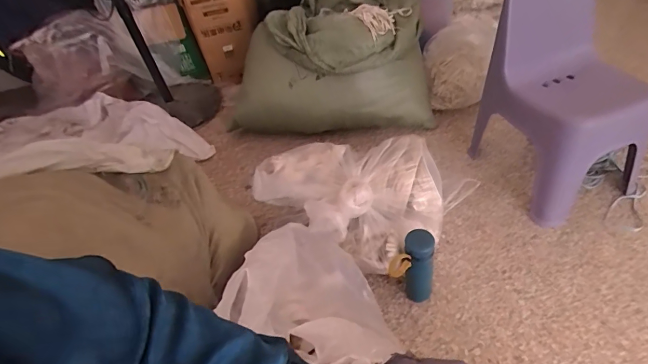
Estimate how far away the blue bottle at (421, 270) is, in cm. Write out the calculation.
Opposite edges: (419, 228), (419, 302)
Actual size ≈ 17.3 cm
Size in the image = 302 − 228 = 74 px
Focal length ≈ 400 px
Distance = focal length × actual size ÷ size in the image = 400 × 17.3 ÷ 74 = 93.5 cm
